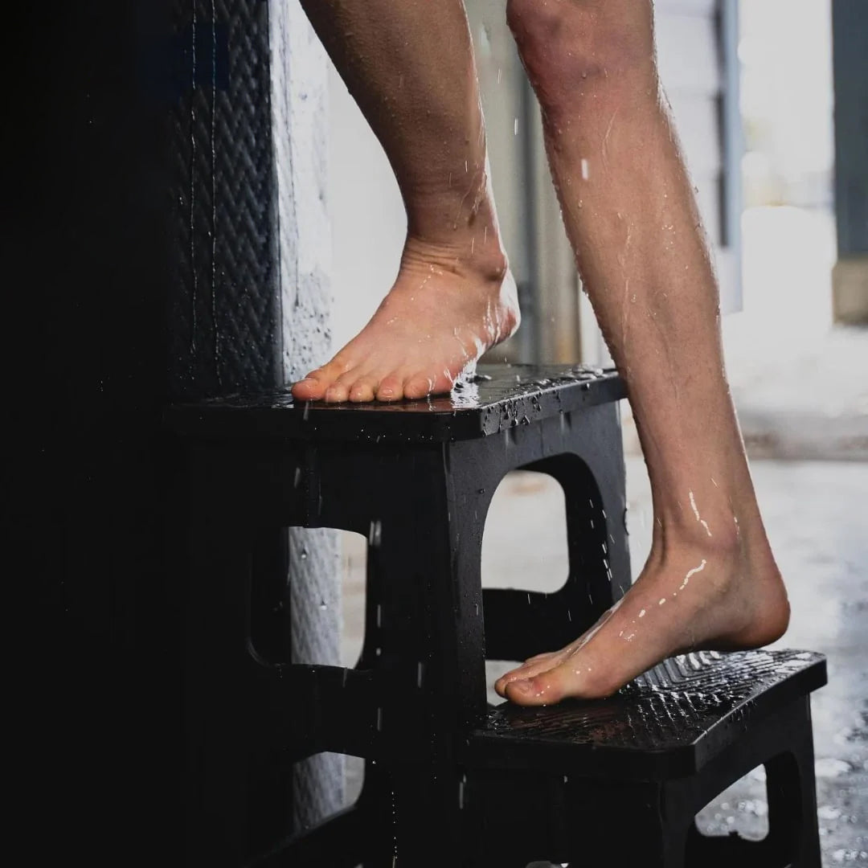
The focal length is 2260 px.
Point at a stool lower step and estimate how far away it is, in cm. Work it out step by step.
Position in the image: (652, 718)
Endpoints: (472, 762), (824, 673)
Span in pixels = sqrt((824 - 472)^2 + (762 - 673)^2) = 363 px
Physical span ≈ 28.0 cm
Depth = focal length * physical span / span in pixels = 2260 * 28.0 / 363 = 174.3 cm
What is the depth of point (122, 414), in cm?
197.9
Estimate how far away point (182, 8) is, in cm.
197.8
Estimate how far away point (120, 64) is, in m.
1.948
